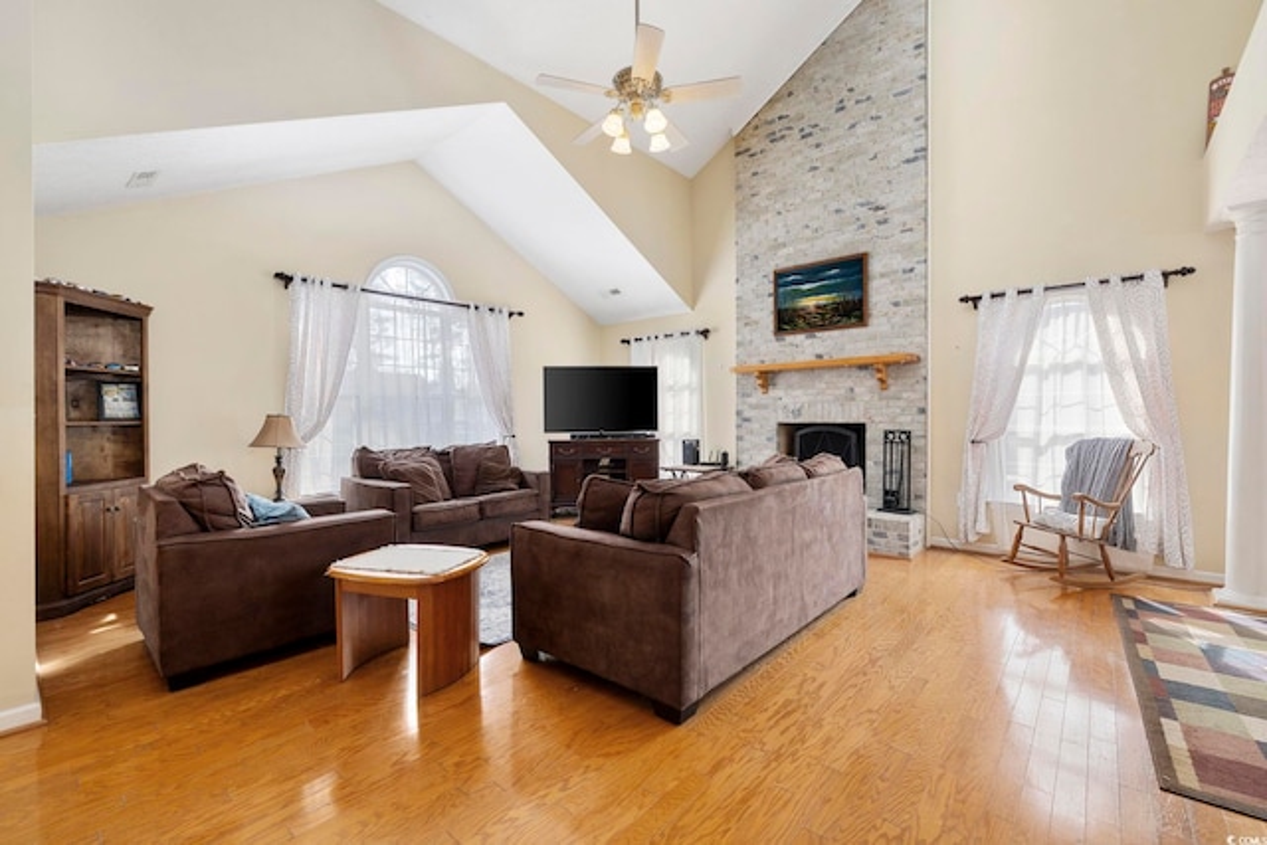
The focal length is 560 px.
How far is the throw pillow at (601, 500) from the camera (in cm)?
273.8
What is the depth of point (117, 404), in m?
3.986
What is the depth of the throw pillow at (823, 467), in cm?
352.0
